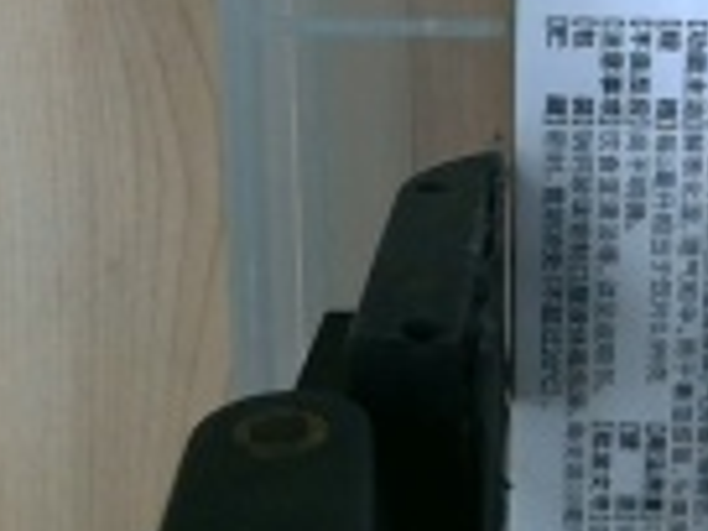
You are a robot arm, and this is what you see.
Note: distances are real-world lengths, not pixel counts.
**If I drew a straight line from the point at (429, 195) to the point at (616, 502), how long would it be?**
Approximately 0.030 m.

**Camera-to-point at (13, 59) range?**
Close to 0.203 m.

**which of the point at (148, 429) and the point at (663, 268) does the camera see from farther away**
The point at (148, 429) is further away.

